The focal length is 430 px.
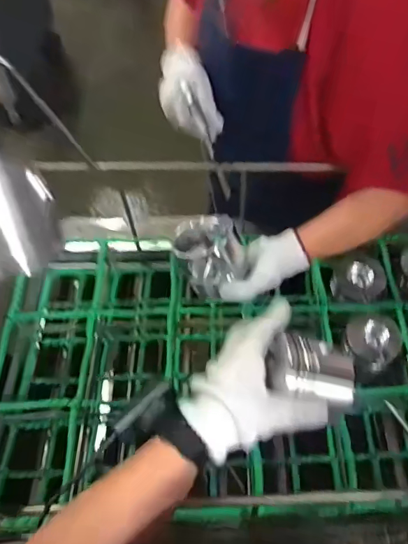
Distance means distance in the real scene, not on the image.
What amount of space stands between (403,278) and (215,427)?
0.542 meters

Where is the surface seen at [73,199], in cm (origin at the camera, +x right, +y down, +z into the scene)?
(-51.0, -28.2, 182.4)

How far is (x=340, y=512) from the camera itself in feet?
1.927

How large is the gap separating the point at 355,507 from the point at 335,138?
50.9 cm

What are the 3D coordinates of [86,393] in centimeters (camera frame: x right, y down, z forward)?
(-18.4, 19.5, 70.7)

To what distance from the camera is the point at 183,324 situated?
830 mm

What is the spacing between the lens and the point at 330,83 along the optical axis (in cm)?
57.4

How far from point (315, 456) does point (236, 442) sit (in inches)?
12.33

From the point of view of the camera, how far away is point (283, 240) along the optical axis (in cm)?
65.8

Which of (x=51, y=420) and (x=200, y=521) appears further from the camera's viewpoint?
(x=51, y=420)

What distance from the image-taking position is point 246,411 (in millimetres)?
403

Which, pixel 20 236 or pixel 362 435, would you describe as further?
pixel 362 435

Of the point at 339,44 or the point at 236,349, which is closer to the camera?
the point at 236,349

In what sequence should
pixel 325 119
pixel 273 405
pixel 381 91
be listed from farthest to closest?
pixel 325 119, pixel 381 91, pixel 273 405

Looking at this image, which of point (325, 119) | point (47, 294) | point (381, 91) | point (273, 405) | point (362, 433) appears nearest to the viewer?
point (273, 405)

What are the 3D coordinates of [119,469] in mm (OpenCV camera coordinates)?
(-76, 180, 395)

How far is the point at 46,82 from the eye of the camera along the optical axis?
2353 millimetres

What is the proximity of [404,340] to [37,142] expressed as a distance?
7.014 feet

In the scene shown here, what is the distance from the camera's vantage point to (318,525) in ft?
1.916

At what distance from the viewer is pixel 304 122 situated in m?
0.625

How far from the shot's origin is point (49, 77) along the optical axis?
2.360 meters

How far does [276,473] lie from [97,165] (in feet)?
1.867

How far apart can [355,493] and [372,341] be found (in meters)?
0.252
